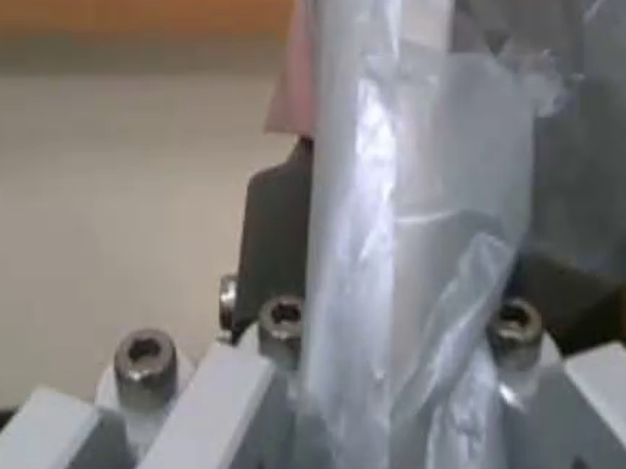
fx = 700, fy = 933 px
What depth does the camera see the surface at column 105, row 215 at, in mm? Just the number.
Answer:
301
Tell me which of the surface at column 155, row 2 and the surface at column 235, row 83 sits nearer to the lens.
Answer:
surface at column 155, row 2
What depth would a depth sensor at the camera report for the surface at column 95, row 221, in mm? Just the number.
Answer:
301
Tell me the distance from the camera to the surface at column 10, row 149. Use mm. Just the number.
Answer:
278
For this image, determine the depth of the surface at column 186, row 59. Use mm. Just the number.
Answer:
282
